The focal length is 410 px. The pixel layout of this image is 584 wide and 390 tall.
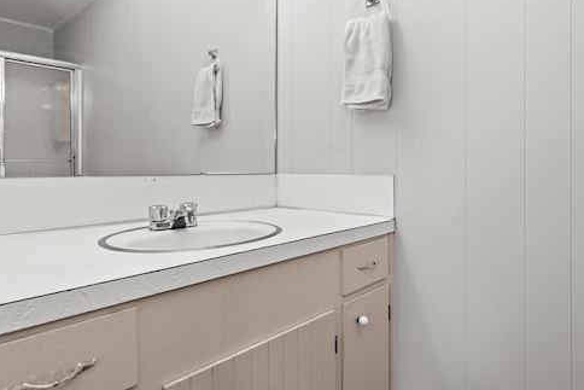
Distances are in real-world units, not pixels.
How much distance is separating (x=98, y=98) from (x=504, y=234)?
1.29 metres

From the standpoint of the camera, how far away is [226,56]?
5.46 ft

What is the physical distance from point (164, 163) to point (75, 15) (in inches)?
20.6

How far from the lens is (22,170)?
1095 mm

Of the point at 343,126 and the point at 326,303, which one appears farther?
the point at 343,126

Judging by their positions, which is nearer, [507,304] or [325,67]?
[507,304]

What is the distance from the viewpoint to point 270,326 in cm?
96

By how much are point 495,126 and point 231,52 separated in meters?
1.05

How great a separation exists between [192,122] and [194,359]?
98 centimetres

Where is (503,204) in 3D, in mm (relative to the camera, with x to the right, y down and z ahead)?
(627, 28, 1224)

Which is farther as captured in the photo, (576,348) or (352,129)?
(352,129)

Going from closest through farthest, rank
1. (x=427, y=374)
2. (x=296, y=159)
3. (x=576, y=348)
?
(x=576, y=348) < (x=427, y=374) < (x=296, y=159)

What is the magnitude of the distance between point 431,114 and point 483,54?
0.74 feet

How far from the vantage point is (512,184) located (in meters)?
1.21

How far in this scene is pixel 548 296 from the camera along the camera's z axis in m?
1.17

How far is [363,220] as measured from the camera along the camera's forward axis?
1.39 m

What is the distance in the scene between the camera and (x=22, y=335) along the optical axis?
0.57 m

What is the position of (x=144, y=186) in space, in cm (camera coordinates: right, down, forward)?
(-49, -3, 137)

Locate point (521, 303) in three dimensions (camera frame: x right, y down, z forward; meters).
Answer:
(0.67, 0.31, 1.21)

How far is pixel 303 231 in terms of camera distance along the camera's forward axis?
1.16 metres

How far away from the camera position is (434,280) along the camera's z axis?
1.37m

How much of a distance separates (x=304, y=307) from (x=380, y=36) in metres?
0.91

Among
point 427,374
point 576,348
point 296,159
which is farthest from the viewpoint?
point 296,159
